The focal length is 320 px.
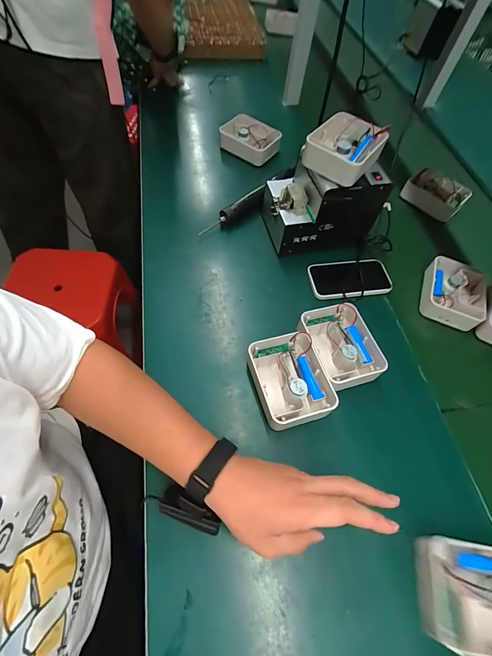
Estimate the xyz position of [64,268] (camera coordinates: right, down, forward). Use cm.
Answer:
(-52.1, -17.0, 92.2)

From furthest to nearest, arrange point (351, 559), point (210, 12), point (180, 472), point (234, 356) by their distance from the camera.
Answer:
point (210, 12), point (234, 356), point (351, 559), point (180, 472)

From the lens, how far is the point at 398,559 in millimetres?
388

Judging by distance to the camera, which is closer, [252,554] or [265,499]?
[265,499]

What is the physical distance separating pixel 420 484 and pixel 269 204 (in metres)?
0.551

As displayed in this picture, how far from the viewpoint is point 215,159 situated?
2.726 feet

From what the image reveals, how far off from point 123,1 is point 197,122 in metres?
0.277

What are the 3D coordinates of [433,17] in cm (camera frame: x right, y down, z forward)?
(61.7, -102.3, 105.8)

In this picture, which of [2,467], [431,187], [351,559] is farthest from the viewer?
[431,187]

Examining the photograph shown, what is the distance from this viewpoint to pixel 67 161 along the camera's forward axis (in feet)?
2.908

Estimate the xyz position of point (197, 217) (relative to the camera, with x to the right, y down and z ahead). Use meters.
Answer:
(-0.112, -0.253, 0.739)

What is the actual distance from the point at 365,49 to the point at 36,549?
1354 mm

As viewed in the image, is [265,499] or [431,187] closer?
[265,499]

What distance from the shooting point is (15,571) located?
0.293m

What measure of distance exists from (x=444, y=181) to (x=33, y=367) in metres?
0.905

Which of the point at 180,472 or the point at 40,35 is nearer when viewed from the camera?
the point at 180,472

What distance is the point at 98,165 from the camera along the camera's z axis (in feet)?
2.979

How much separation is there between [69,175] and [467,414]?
111.4cm

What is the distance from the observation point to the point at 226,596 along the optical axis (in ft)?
1.189

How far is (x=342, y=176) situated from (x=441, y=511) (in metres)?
0.550

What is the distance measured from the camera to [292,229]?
572 mm

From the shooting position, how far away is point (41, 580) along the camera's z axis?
319mm

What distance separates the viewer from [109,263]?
3.092ft
